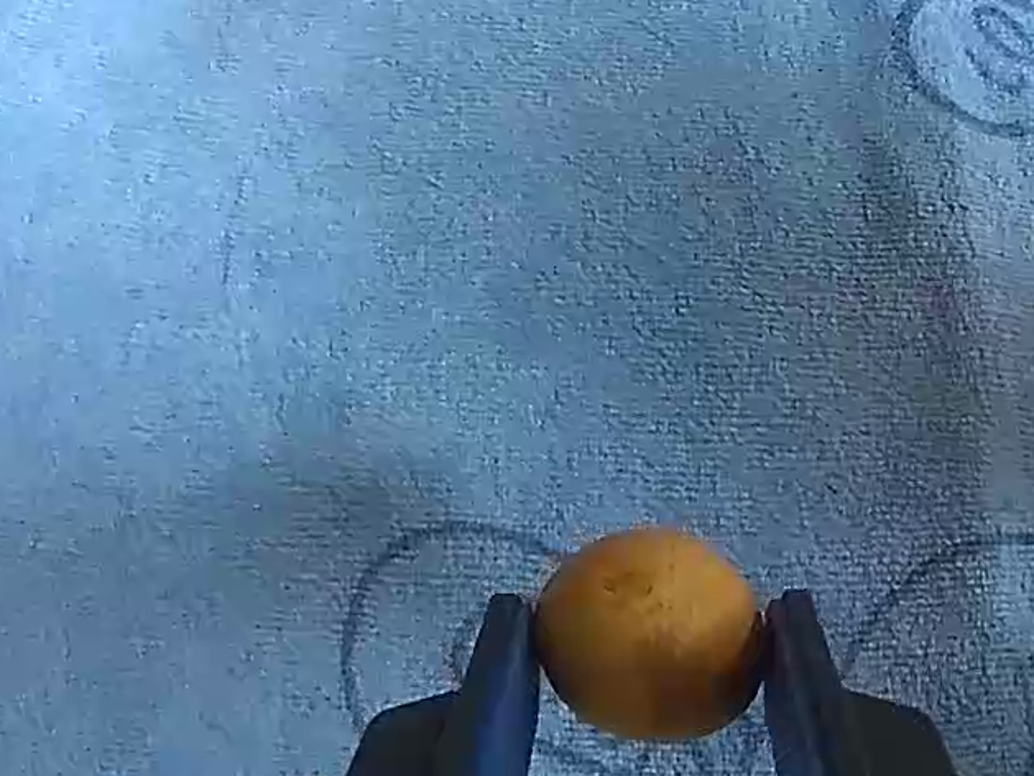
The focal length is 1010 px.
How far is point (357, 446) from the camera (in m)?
0.182
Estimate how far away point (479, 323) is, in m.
0.191
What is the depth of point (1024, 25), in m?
0.227
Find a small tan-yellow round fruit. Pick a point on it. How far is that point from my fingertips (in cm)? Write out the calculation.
Where the fingertips would meet: at (648, 628), depth ≈ 13.1 cm
Small tan-yellow round fruit: at (645, 627), depth ≈ 10.9 cm
Ahead = object depth - fingertip depth = 10.9 - 13.1 = -2.2 cm
Right of the fingertips ≈ 0.0 cm
Down from the fingertips ≈ -0.6 cm
Distance = √(ahead² + right² + down²) = √((-2.2)² + 0.0² + (-0.6)²) = 2.3 cm
